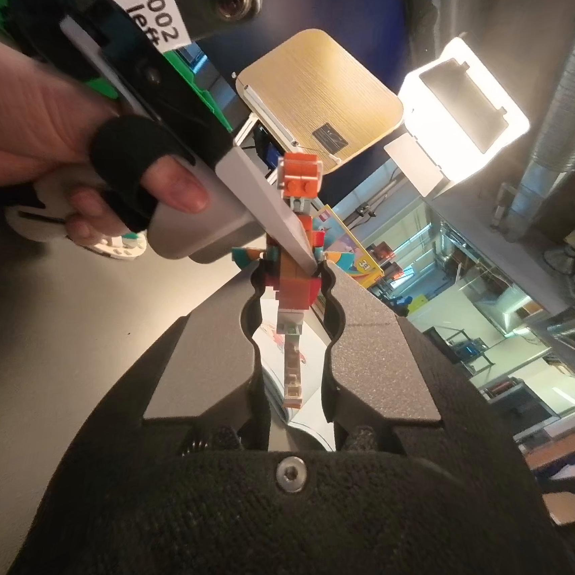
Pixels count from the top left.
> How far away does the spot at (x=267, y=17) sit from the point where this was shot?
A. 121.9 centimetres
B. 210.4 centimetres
A.
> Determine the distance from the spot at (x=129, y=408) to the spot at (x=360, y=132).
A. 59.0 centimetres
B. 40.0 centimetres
A.
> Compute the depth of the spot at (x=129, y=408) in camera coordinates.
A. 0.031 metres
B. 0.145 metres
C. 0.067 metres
C.
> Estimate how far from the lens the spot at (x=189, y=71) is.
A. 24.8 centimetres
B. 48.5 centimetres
B.
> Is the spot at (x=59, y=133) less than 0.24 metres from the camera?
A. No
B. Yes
B.
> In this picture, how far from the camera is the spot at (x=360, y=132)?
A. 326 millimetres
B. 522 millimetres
B.
